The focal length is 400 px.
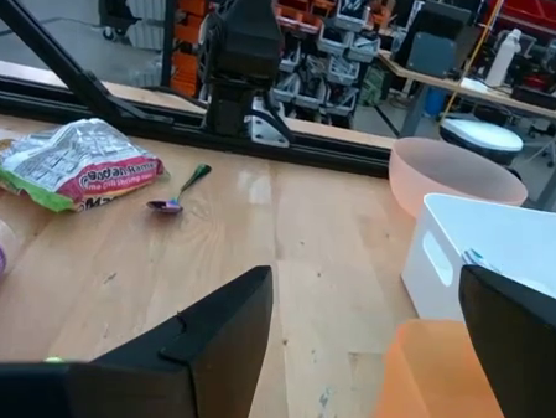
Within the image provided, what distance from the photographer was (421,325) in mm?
220

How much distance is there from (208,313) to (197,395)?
0.057 ft

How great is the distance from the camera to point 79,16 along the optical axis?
12.597 feet

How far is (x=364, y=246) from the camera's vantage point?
0.404m

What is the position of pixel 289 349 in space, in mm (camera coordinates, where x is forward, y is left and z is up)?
(277, -8, -97)

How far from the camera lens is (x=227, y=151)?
20.84 inches

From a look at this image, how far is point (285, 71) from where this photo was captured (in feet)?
6.817

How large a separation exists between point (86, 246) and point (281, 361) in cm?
18.1

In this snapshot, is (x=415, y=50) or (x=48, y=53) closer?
(x=48, y=53)

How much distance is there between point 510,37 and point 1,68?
96.86 inches

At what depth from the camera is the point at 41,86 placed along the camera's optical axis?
1.752 ft

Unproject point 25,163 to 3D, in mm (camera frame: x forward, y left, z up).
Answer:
(358, 208, 38)

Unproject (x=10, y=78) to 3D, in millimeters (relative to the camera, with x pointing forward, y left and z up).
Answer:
(536, 328, 161)

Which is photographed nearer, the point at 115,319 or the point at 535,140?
the point at 115,319

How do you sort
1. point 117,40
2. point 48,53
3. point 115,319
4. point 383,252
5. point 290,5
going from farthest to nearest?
point 117,40 > point 290,5 > point 48,53 > point 383,252 > point 115,319

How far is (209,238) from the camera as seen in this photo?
36.9 cm

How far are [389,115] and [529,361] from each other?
3.840m

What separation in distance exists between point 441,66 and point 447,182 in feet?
5.669

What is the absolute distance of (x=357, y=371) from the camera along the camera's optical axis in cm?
27.0

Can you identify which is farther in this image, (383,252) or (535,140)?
(535,140)

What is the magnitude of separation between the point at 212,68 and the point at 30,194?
23.9 cm

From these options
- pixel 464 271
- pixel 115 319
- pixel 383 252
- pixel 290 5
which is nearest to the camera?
pixel 464 271

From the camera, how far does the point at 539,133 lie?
3716mm
